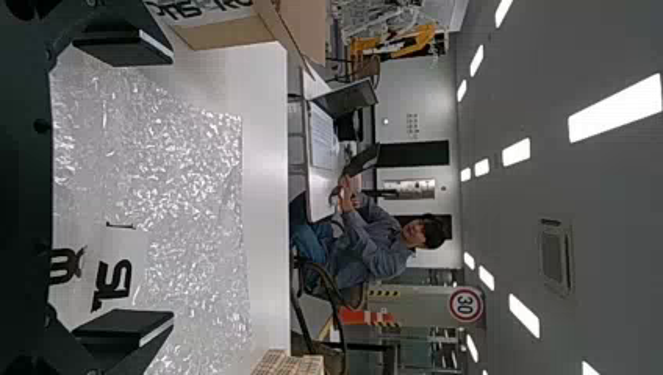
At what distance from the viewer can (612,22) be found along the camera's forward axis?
108.27 inches

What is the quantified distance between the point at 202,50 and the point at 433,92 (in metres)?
10.334

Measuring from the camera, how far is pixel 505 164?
5.687 metres

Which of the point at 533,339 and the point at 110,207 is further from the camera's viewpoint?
the point at 533,339

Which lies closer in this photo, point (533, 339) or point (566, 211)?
point (566, 211)

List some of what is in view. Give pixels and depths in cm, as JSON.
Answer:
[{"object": "round red-rimmed sign", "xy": [466, 305], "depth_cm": 456.4}]

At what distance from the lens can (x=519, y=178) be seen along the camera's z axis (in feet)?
16.559

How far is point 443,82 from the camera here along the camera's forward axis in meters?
9.879

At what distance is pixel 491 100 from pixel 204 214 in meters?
7.042

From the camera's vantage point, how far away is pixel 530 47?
14.639 feet

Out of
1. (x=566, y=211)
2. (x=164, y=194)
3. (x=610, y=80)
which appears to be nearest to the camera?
(x=164, y=194)

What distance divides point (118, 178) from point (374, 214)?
2.009 meters

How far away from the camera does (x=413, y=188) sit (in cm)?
1029.5

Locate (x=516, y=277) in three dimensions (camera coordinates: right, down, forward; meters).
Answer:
(2.791, 1.421, 5.235)

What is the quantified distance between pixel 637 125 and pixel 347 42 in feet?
15.227

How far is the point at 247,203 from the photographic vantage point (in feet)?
1.695

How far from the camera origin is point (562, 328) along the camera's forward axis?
376.7 cm

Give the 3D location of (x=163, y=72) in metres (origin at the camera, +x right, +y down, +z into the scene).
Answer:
(-0.177, -0.116, 0.345)
